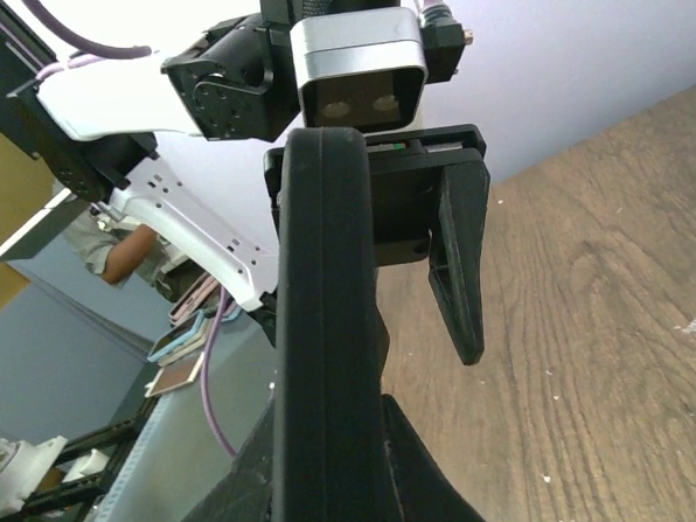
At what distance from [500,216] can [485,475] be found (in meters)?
0.350

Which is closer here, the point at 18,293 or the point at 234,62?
the point at 234,62

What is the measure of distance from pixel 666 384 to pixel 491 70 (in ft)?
1.570

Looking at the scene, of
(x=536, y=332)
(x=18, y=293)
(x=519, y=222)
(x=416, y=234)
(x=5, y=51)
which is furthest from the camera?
(x=18, y=293)

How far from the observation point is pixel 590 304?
0.429m

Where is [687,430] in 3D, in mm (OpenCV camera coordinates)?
(228, 114, 310)

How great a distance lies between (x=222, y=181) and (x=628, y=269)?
0.659m

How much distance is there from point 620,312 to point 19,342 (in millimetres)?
3604

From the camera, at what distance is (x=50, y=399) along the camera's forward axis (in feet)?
9.824

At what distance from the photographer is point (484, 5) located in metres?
0.601

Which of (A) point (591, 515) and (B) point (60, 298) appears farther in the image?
(B) point (60, 298)

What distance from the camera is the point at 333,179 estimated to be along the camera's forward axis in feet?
0.221

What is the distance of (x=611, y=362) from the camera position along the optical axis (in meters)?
0.376

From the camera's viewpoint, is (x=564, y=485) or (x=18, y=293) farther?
(x=18, y=293)

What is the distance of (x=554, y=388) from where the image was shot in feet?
1.284

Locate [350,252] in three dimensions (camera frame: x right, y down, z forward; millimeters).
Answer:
(0, -1, 61)

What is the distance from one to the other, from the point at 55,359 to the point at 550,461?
3.554 metres

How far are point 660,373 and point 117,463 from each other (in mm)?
834

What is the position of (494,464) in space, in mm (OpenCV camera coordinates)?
(120, 167, 375)

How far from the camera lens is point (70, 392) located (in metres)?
3.088

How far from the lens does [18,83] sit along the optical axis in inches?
31.32

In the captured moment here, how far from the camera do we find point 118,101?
354 millimetres

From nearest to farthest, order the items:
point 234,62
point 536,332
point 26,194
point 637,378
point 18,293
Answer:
point 234,62 → point 637,378 → point 536,332 → point 26,194 → point 18,293
